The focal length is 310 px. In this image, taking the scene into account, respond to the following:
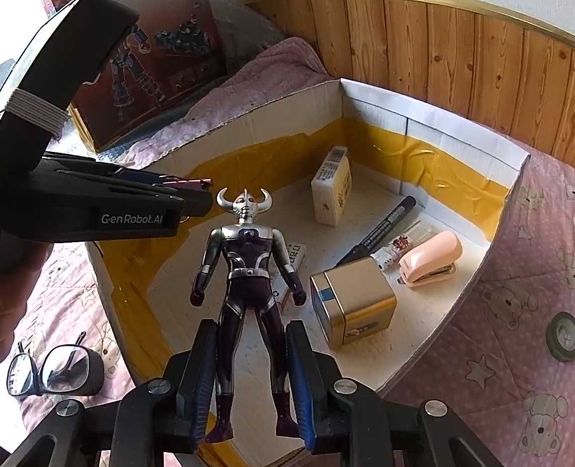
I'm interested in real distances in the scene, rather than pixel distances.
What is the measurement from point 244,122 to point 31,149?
0.206 metres

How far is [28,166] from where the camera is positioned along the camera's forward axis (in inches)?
3.08

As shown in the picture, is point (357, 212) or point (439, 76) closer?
point (357, 212)

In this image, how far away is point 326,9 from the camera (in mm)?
539

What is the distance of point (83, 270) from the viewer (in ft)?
1.050

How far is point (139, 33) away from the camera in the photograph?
53.5 centimetres

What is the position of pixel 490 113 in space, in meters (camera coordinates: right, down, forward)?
(0.382, -0.223, 0.443)

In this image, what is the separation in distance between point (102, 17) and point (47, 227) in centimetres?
8.1

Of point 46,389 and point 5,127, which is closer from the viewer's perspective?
point 5,127

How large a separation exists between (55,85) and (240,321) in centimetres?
11.5

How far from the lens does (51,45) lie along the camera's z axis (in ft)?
0.219

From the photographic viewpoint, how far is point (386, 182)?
0.347 meters

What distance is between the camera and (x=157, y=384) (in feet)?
0.238

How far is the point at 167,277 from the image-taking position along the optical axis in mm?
285

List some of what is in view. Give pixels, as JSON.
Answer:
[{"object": "tape roll", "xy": [566, 335]}]

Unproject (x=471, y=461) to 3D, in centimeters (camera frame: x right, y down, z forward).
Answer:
(4.7, 5.3, 4.8)

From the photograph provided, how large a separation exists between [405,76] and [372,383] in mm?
569

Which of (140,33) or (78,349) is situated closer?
(78,349)
